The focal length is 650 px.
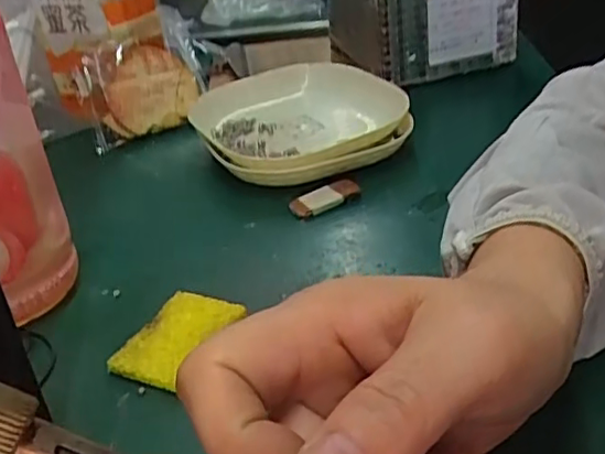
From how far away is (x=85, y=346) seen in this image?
0.31 metres

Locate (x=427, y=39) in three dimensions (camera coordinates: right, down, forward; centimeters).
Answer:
(11.0, -16.6, 57.0)

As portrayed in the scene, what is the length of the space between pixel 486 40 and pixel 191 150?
279mm

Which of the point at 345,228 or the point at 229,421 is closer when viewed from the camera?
the point at 229,421

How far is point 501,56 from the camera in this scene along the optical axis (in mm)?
585

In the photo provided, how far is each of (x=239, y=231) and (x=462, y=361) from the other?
9.74 inches

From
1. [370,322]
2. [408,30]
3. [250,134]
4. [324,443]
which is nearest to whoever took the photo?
[324,443]

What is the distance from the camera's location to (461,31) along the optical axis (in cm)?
55.7

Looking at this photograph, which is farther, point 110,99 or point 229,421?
point 110,99

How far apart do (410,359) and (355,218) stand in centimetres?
23.5

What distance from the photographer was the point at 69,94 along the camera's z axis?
0.54m

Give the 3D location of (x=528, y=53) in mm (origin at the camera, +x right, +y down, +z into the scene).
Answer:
(216, -166, 618)

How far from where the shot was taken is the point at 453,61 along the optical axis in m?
0.57

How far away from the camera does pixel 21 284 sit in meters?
0.30

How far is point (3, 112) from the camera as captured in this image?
0.924 ft

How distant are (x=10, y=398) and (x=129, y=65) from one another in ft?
1.43

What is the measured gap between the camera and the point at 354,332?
167 mm

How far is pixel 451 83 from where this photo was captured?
57.9cm

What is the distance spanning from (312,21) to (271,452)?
684mm

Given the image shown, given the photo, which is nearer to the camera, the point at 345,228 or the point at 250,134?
the point at 345,228

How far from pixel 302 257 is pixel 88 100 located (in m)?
0.25

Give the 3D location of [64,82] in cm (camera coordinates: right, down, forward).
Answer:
(-19.5, -11.8, 52.9)

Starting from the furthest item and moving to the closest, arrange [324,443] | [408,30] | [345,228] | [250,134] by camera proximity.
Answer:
1. [408,30]
2. [250,134]
3. [345,228]
4. [324,443]
